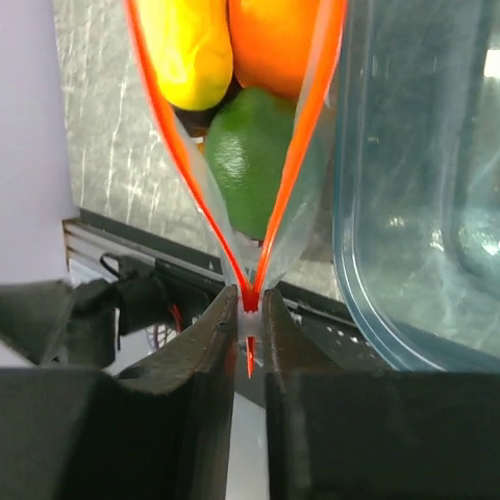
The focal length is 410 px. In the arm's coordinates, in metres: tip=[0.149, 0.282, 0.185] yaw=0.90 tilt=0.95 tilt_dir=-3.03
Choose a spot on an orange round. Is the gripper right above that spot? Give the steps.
Orange round: pixel (270, 30)
Where the gripper would land: (444, 227)
Offset right in the picture: about -0.045 m
Offset up in the picture: about 0.106 m
Picture right, in the arm's axes = (cos(yaw), sin(yaw)) = (cos(0.90), sin(0.90)) = (0.622, 0.783)
Picture up, in the arm's axes = (-sin(yaw), cos(yaw)) = (-0.783, 0.622)
Move = offset right * picture right + offset up * picture up = -0.045 * (0.622, 0.783) + 0.106 * (-0.783, 0.622) = (-0.111, 0.031) m
Goal = tip + move = (0.149, 0.282) + (-0.111, 0.031) = (0.038, 0.313) m
Distance to move = sqrt((-0.111)^2 + 0.031^2) = 0.115 m
Lined up (within 0.02 m)? 0.115 >= 0.02, so no
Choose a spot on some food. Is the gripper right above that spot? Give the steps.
Food: pixel (186, 33)
Where the gripper would land: (444, 227)
Offset right in the picture: about -0.056 m
Offset up in the picture: about 0.100 m
Picture right, in the arm's axes = (cos(yaw), sin(yaw)) = (cos(0.90), sin(0.90)) = (0.622, 0.783)
Picture up, in the arm's axes = (-sin(yaw), cos(yaw)) = (-0.783, 0.622)
Move = offset right * picture right + offset up * picture up = -0.056 * (0.622, 0.783) + 0.100 * (-0.783, 0.622) = (-0.113, 0.018) m
Goal = tip + move = (0.149, 0.282) + (-0.113, 0.018) = (0.036, 0.300) m
Distance to move = sqrt((-0.113)^2 + 0.018^2) = 0.114 m
Lined up (within 0.02 m)? 0.114 >= 0.02, so no
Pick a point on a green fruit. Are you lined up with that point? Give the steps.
Green fruit: pixel (249, 135)
Where the gripper would land: (444, 227)
Offset right in the picture: about -0.048 m
Offset up in the picture: about 0.058 m
Picture right, in the arm's axes = (cos(yaw), sin(yaw)) = (cos(0.90), sin(0.90)) = (0.622, 0.783)
Picture up, in the arm's axes = (-sin(yaw), cos(yaw)) = (-0.783, 0.622)
Move = offset right * picture right + offset up * picture up = -0.048 * (0.622, 0.783) + 0.058 * (-0.783, 0.622) = (-0.075, -0.002) m
Goal = tip + move = (0.149, 0.282) + (-0.075, -0.002) = (0.074, 0.280) m
Distance to move = sqrt((-0.075)^2 + (-0.002)^2) = 0.075 m
Lined up (within 0.02 m)? 0.075 >= 0.02, so no
